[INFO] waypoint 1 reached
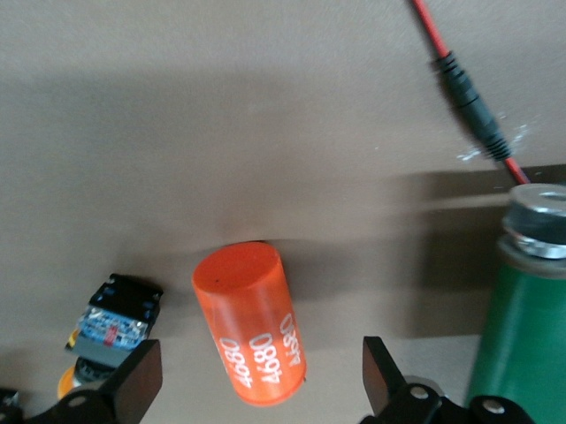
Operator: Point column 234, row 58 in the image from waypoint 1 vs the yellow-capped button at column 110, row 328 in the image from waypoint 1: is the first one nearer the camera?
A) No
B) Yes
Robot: B)
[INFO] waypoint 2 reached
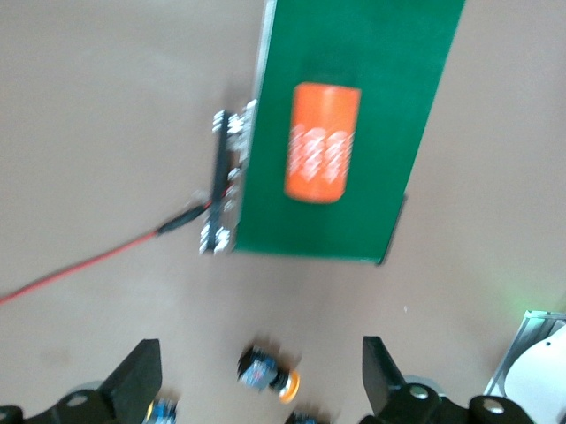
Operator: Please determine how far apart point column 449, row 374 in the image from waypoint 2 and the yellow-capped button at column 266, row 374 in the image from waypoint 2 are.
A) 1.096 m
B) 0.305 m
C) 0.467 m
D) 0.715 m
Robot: B)
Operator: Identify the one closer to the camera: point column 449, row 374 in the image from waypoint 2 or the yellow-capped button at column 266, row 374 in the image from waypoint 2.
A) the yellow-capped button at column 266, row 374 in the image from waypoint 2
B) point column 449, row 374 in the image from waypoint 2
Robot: A)
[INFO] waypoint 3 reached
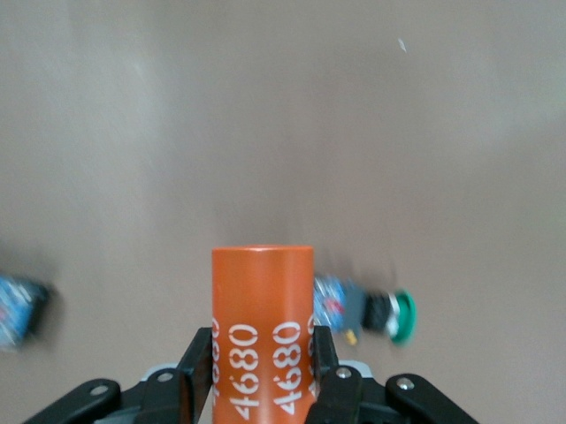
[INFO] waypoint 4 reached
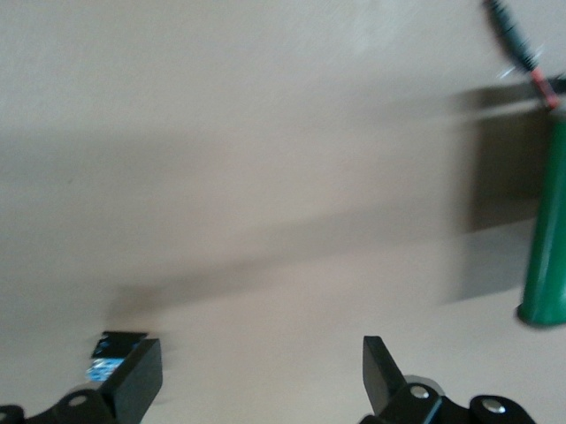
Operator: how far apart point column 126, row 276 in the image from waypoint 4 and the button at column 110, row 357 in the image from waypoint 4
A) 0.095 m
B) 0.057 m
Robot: B)
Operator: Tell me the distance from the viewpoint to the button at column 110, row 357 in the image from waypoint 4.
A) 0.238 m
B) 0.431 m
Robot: A)
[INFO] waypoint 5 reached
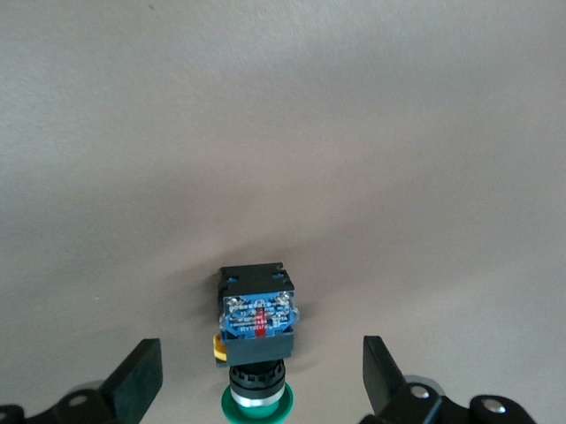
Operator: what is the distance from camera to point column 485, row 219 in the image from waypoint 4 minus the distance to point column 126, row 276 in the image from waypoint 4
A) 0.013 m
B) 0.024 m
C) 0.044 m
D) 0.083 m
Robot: C)
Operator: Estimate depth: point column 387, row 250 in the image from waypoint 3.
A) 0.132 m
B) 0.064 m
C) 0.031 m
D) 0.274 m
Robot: D)
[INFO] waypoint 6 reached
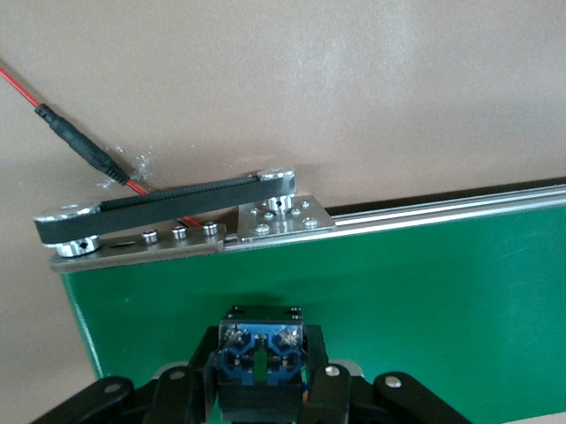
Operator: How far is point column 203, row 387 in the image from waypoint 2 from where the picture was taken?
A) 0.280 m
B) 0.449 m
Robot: B)
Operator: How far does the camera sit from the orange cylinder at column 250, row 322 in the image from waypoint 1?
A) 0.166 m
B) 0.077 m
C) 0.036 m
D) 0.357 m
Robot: A)
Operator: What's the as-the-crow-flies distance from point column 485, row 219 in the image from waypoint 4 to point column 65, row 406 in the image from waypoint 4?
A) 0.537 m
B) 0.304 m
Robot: B)
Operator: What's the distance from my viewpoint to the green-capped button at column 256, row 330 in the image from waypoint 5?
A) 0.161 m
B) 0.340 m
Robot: A)
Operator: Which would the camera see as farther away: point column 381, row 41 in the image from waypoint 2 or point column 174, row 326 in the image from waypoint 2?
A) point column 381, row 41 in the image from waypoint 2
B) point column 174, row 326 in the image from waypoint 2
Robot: B)
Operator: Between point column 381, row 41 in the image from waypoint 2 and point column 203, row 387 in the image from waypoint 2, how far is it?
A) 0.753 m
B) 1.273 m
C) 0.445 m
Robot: C)
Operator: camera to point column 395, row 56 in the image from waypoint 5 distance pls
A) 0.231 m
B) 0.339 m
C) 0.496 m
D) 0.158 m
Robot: D)
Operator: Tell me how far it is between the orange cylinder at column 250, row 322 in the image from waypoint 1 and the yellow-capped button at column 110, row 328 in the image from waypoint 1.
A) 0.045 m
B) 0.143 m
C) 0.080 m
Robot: C)
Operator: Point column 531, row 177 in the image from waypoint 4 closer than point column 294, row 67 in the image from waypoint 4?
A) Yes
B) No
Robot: B)
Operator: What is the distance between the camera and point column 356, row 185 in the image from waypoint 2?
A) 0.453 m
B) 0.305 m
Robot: B)
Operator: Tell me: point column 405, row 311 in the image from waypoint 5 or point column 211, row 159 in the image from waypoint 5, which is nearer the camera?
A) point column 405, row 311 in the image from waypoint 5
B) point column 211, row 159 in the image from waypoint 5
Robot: B)
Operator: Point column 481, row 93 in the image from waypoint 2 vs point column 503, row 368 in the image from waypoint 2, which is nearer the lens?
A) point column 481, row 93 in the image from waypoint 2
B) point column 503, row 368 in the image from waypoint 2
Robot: A)
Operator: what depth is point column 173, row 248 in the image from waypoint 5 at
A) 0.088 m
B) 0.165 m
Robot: B)
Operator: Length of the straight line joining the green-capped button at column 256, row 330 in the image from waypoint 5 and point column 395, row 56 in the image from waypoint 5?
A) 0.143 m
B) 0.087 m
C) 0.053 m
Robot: A)
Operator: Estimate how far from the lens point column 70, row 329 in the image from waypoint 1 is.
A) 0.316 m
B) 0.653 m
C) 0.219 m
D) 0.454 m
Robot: C)
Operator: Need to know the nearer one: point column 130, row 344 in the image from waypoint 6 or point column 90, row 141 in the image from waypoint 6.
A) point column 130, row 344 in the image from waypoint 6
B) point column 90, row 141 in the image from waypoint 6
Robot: A)
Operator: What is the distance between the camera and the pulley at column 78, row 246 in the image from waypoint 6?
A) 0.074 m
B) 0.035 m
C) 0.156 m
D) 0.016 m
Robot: C)
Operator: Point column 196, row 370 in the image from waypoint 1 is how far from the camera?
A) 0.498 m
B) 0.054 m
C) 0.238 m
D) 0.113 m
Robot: C)
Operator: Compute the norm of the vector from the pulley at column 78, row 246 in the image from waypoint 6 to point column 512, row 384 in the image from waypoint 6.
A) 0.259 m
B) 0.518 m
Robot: A)
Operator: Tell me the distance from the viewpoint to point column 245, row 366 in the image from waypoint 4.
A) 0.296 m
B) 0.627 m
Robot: A)
